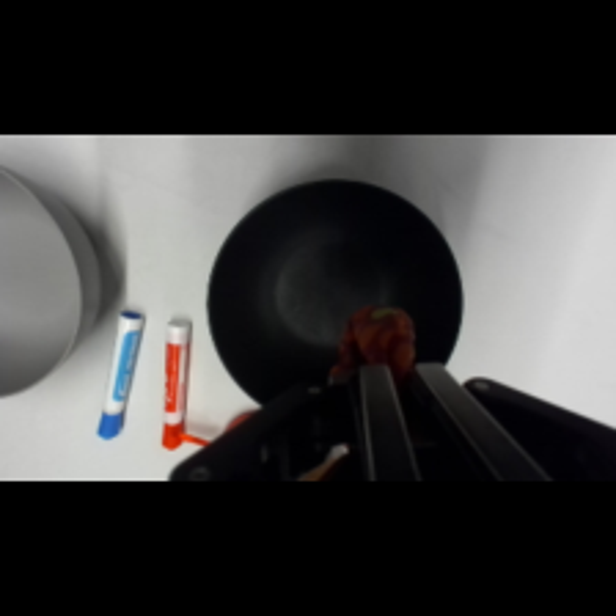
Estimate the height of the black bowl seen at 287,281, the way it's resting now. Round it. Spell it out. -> Two inches.
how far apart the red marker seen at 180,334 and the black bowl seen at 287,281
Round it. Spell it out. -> Four inches.
